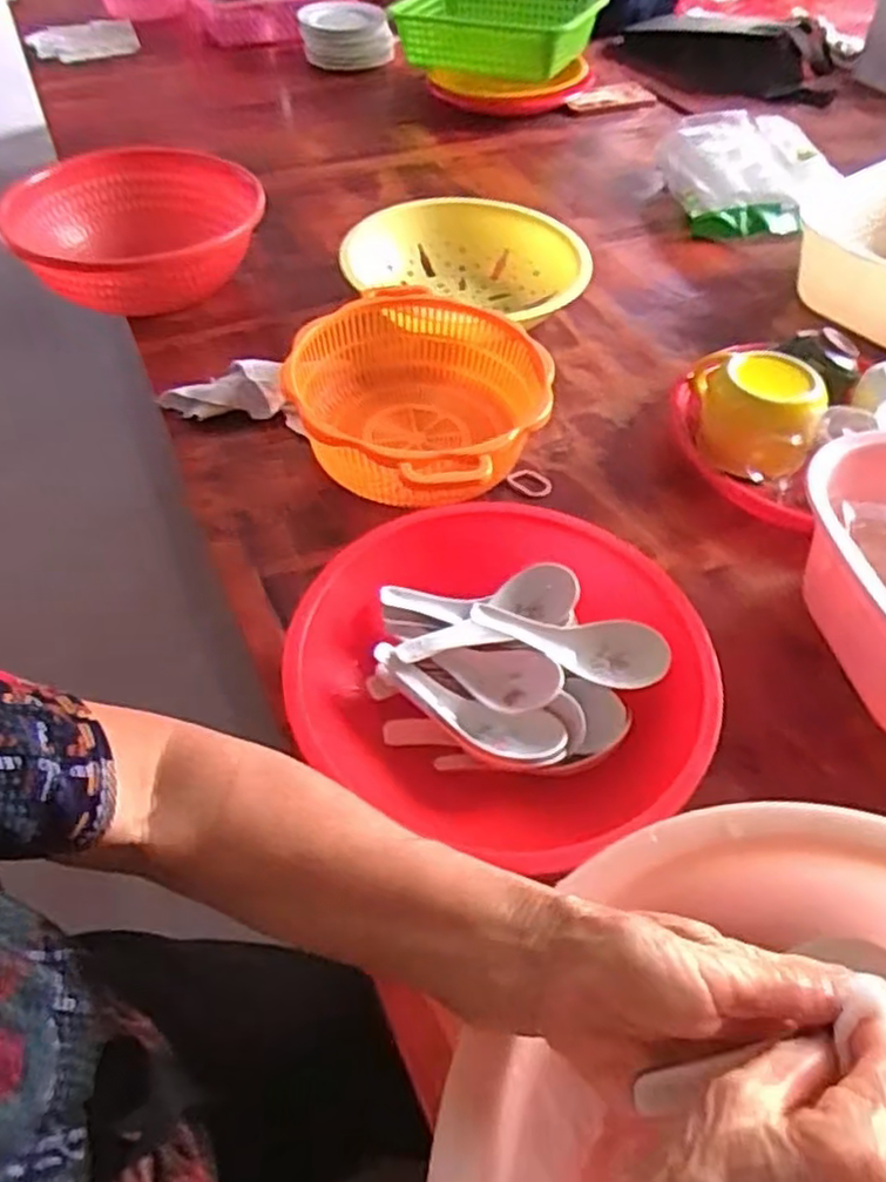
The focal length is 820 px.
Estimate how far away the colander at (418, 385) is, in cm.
71.2
